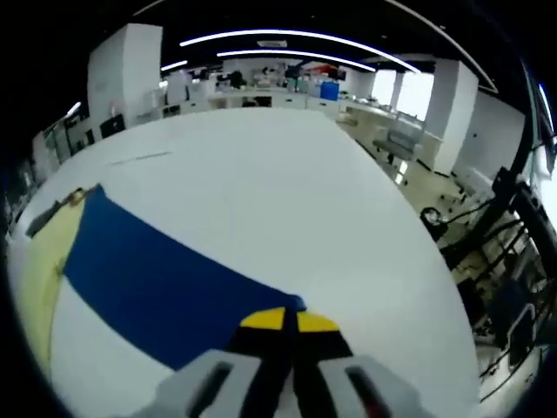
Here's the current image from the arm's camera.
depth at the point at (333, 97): 1889 mm
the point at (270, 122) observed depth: 494 mm
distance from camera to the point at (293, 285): 127 mm
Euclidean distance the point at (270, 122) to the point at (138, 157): 388 mm
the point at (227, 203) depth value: 180 mm
